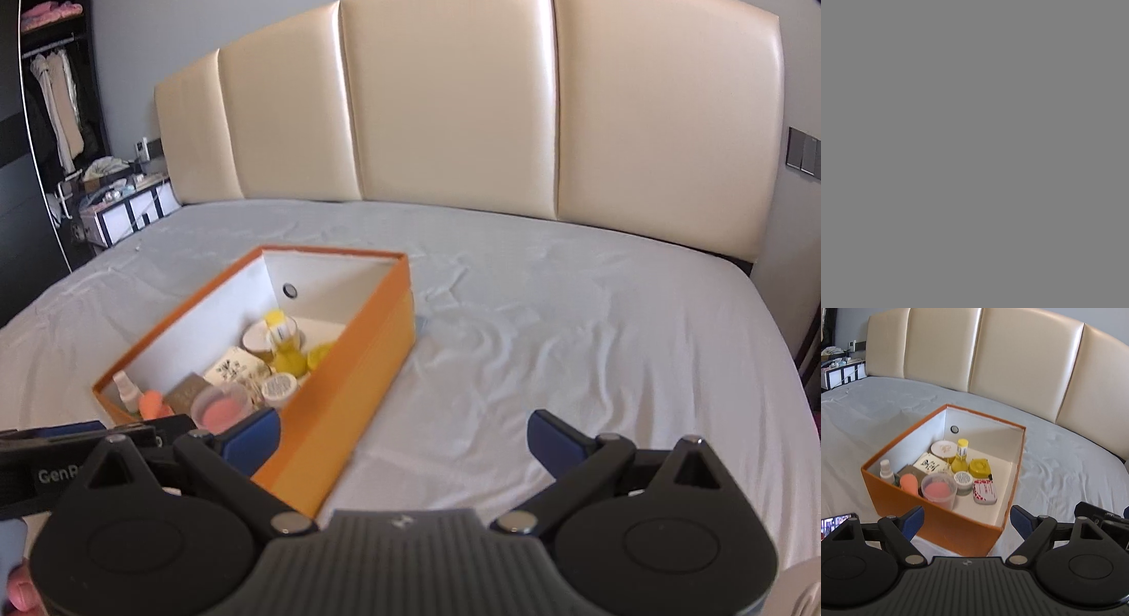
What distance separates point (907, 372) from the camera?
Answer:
95.2 cm.
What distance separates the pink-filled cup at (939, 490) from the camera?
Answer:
31.6 cm.
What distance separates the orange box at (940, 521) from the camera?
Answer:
22.5 cm.
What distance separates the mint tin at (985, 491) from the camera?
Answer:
37.5 cm.
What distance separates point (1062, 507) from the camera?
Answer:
38.2 cm.
